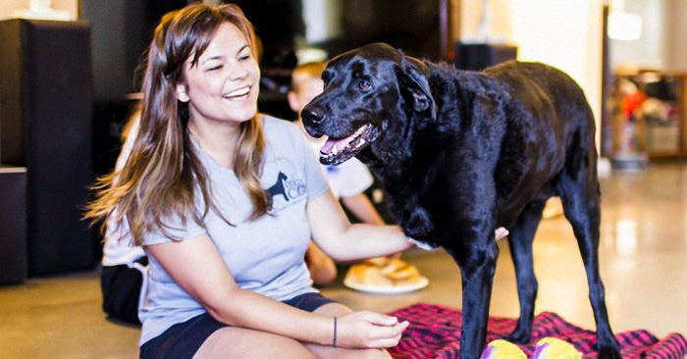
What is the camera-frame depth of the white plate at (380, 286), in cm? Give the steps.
Edges: (344, 285), (429, 283)
Actual span across the view ≈ 33.1 cm
Span in the image = sqrt((429 - 344)^2 + (285 - 283)^2) = 85 px
Focal length ≈ 780 px
Distance = focal length * actual span / span in the image = 780 * 33.1 / 85 = 303.7 cm
